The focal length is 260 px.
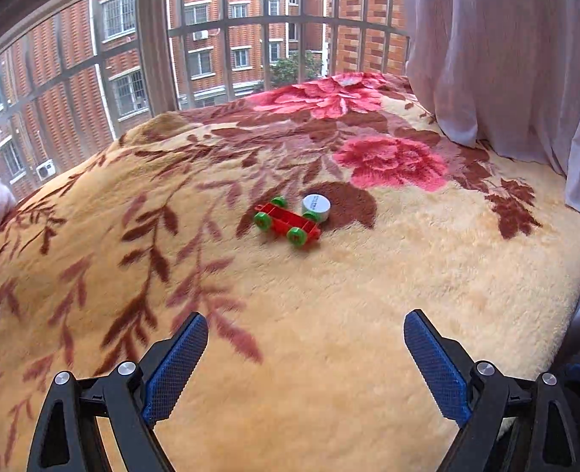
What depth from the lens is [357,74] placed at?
622 millimetres

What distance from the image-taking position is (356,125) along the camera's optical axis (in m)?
0.466

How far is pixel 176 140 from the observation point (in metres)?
0.435

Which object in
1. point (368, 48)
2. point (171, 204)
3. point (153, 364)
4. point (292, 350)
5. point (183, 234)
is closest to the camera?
point (153, 364)

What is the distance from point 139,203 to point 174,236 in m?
0.097

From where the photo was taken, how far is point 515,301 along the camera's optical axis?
16.7 cm

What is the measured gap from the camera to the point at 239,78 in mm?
623

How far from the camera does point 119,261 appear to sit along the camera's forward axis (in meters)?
0.236

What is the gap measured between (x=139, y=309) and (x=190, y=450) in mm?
137

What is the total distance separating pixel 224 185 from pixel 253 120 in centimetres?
22.6

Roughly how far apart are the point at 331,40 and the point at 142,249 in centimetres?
77.5

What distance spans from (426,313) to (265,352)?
125 millimetres

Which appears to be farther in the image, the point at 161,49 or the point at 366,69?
the point at 366,69

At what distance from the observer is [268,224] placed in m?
0.264

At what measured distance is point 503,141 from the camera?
1.411 feet

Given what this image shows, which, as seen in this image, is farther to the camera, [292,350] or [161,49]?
[161,49]

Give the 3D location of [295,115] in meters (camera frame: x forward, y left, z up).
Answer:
(0.497, -0.009, 0.246)

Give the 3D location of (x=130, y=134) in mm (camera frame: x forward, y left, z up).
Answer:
(445, 335, 213)

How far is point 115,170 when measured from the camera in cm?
37.7

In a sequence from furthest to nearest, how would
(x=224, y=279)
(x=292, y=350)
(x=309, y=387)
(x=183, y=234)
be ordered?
(x=183, y=234), (x=224, y=279), (x=292, y=350), (x=309, y=387)

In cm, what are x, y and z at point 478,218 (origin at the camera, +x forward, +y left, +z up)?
(26.6, -23.5, 2.5)

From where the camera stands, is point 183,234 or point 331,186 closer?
point 183,234
